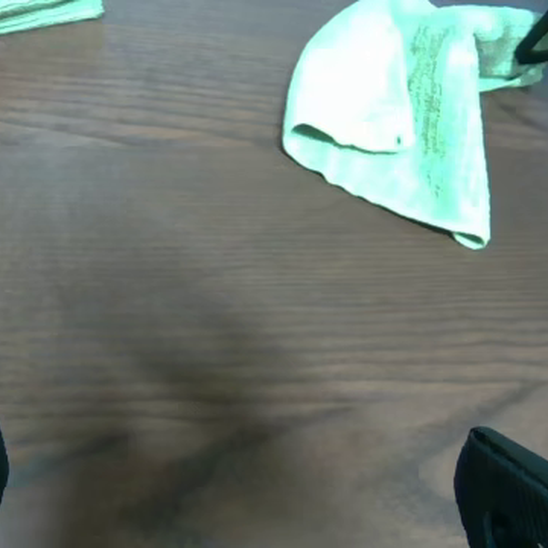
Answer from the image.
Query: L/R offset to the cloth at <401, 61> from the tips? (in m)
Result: 0.121 meters right
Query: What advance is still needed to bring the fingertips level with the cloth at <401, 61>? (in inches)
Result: ~12.0 inches
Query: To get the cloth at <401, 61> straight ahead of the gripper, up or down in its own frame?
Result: up
